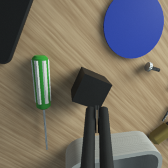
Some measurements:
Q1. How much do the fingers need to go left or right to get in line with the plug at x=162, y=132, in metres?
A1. Right by 0.118 m.

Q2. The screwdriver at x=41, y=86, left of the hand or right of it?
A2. Left.

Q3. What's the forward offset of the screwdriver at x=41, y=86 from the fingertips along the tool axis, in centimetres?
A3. 5.6 cm.

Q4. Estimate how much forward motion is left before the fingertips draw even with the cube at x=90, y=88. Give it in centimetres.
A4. 4.9 cm.

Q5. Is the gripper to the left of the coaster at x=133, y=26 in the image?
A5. Yes.

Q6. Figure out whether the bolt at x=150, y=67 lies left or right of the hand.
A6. Right.

